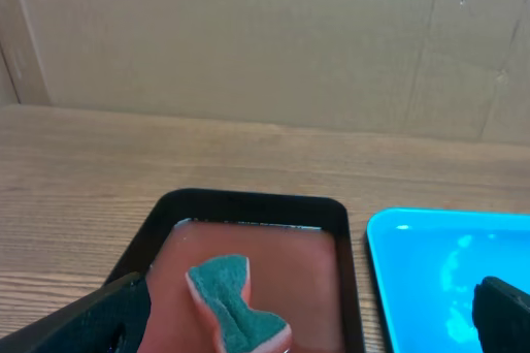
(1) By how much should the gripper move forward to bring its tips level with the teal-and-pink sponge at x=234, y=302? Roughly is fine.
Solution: 4 in.
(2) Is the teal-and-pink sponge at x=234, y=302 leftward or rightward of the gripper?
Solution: Left.
